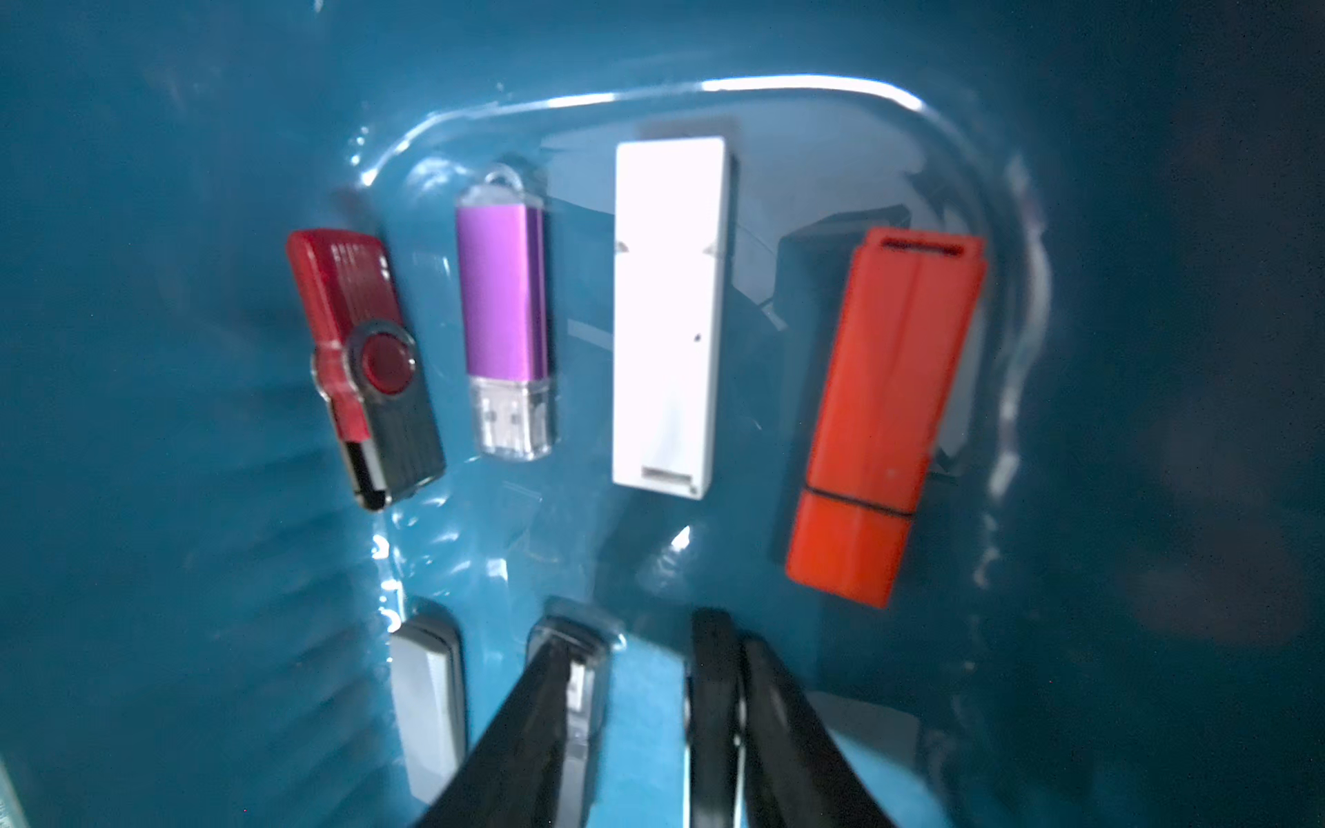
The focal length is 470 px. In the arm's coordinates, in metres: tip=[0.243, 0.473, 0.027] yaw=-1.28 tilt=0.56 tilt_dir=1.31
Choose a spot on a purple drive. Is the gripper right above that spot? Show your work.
Purple drive: pixel (499, 214)
Spot straight below the gripper: (685, 638)
Gap right in the picture ≈ -0.033 m
Gap up in the picture ≈ 0.085 m
Picture right, in the arm's axes = (cos(yaw), sin(yaw)) = (cos(-1.28), sin(-1.28)) = (0.287, -0.958)
Picture up, in the arm's axes = (-sin(yaw), cos(yaw)) = (0.958, 0.287)
Move = gap right × picture right + gap up × picture up = -0.033 × (0.287, -0.958) + 0.085 × (0.958, 0.287) = (0.072, 0.056) m
Goal = tip + move = (0.243, 0.473) + (0.072, 0.056) = (0.315, 0.529) m
Length of the move = √(0.072² + 0.056²) = 0.091 m
Lined up (within 0.02 m)? 0.091 ≥ 0.02, so no
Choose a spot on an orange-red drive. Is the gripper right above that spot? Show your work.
Orange-red drive: pixel (918, 274)
Spot straight below the gripper: (685, 638)
Gap right in the picture ≈ 0.040 m
Gap up in the picture ≈ 0.074 m
Picture right, in the arm's axes = (cos(yaw), sin(yaw)) = (cos(-1.28), sin(-1.28)) = (0.287, -0.958)
Picture up, in the arm's axes = (-sin(yaw), cos(yaw)) = (0.958, 0.287)
Move = gap right × picture right + gap up × picture up = 0.040 × (0.287, -0.958) + 0.074 × (0.958, 0.287) = (0.082, -0.017) m
Goal = tip + move = (0.243, 0.473) + (0.082, -0.017) = (0.325, 0.456) m
Length of the move = √(0.082² + (-0.017)²) = 0.084 m
Lined up (within 0.02 m)? 0.084 ≥ 0.02, so no
